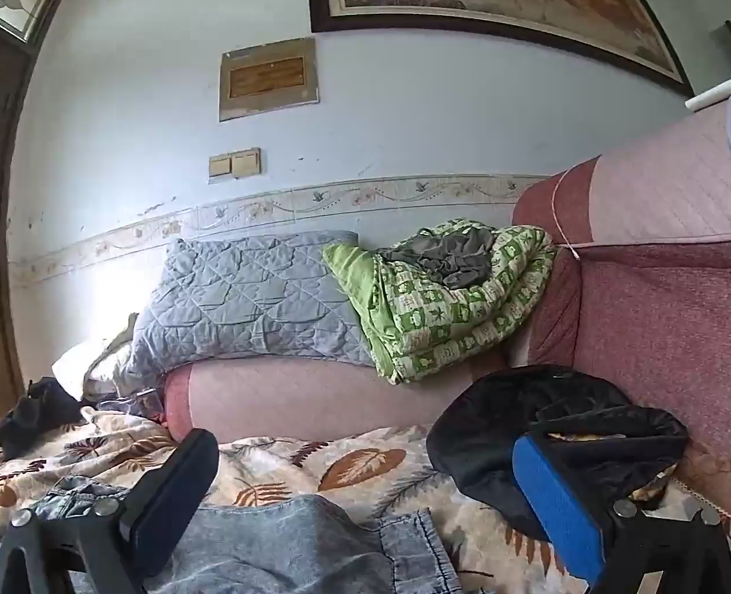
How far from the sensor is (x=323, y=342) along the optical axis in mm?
702

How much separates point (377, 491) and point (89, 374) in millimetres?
749

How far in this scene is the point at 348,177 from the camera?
0.99 m

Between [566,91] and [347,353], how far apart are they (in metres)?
1.24

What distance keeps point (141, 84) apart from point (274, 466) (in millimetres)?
1320

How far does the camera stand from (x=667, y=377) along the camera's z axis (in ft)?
1.39

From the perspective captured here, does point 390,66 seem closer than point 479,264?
No

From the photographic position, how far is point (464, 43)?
3.232ft

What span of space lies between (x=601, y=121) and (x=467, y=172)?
683 millimetres

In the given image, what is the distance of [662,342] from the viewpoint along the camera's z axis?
1.460 feet

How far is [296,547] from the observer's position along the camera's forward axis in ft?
0.94

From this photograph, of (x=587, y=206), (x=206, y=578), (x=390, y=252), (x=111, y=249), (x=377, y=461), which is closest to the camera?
(x=206, y=578)

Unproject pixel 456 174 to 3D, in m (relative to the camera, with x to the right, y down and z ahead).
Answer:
(0.273, -0.375, 1.008)

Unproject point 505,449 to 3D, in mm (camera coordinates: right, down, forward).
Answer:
(189, 201, 416)

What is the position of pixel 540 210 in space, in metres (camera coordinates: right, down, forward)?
(0.439, -0.225, 0.801)

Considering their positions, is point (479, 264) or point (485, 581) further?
point (479, 264)

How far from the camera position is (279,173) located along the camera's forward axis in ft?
3.23

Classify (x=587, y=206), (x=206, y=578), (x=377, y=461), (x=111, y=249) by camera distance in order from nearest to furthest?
(x=206, y=578) < (x=377, y=461) < (x=587, y=206) < (x=111, y=249)

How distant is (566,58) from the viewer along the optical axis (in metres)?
1.00

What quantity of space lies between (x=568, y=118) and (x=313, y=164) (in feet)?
3.05

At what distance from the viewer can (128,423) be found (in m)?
0.65

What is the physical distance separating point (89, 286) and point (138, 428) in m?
0.63

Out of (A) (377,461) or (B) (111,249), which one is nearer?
(A) (377,461)
